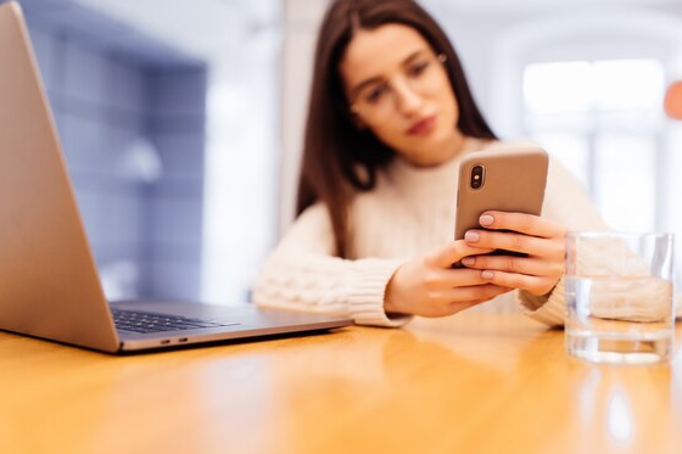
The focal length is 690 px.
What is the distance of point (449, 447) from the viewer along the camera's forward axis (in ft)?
1.09

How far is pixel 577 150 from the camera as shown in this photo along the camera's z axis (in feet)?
19.6

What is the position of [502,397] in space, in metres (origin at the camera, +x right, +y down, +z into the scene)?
(0.10, 0.11, 0.44)

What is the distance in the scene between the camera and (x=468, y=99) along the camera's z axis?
1.42 meters

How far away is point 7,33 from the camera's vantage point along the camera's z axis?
49 centimetres

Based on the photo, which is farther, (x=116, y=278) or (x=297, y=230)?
(x=116, y=278)

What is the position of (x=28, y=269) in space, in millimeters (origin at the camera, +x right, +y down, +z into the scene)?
(-260, 35, 582)

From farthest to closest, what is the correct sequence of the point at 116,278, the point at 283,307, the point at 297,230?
the point at 116,278 → the point at 297,230 → the point at 283,307

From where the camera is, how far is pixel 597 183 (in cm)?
593

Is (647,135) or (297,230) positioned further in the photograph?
(647,135)

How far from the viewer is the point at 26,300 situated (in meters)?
0.62

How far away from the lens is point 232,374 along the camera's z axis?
19.9 inches

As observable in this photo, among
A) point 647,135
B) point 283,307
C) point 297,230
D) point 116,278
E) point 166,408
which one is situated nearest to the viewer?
point 166,408

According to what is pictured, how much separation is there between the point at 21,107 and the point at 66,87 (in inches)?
167

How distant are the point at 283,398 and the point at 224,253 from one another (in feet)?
16.6

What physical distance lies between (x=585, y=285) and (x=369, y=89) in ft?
2.87

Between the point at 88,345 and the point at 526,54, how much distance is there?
5.99m

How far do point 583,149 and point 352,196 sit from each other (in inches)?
197

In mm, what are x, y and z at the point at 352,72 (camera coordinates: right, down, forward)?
(23, -309, 1385)

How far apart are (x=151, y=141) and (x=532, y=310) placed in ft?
15.9

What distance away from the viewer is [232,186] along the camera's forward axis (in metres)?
5.48

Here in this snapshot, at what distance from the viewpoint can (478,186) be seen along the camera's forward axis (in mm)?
659
